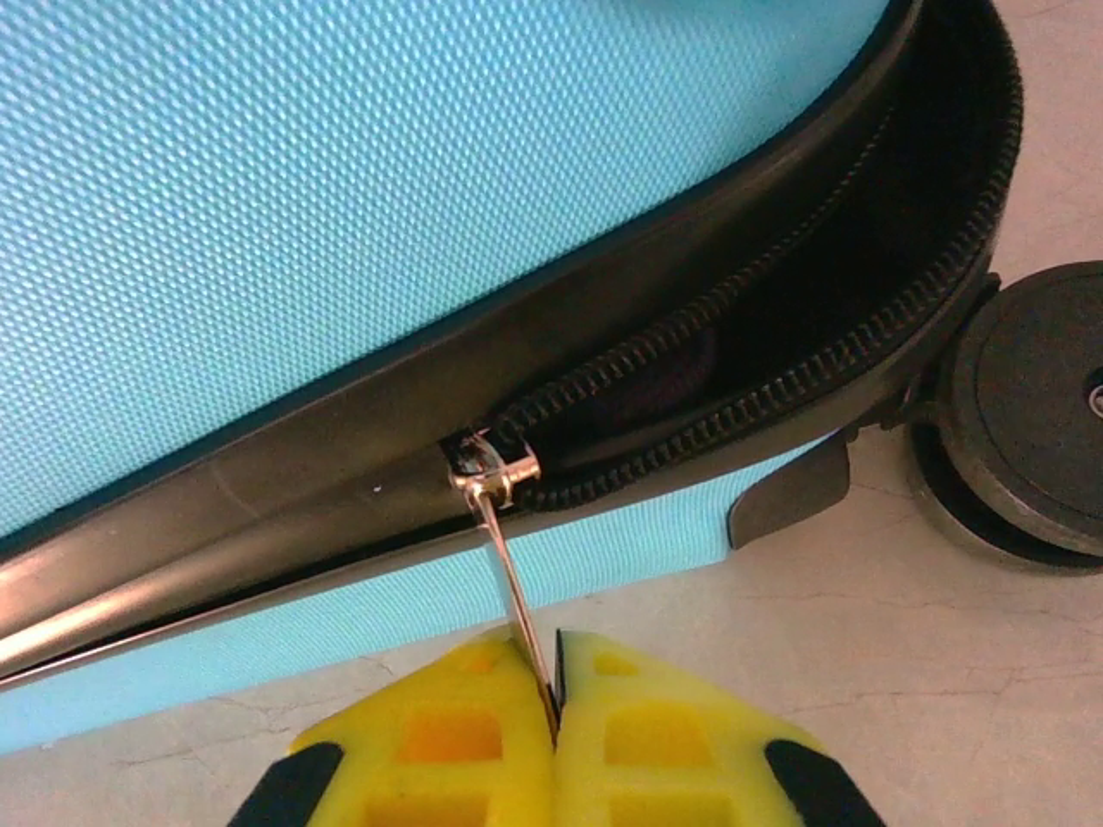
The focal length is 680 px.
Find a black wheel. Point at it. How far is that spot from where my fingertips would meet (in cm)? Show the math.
Where the fingertips would meet: at (554, 671), depth ≈ 9.3 cm
Black wheel: at (1009, 455), depth ≈ 12.4 cm
Ahead = object depth − fingertip depth = 12.4 − 9.3 = 3.1 cm
Right of the fingertips ≈ 8.4 cm
Down from the fingertips ≈ -2.8 cm
Total distance = √(ahead² + right² + down²) = √(3.1² + 8.4² + (-2.8)²) = 9.4 cm
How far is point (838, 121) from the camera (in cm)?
7.4
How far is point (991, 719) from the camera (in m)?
0.143
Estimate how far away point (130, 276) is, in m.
0.065
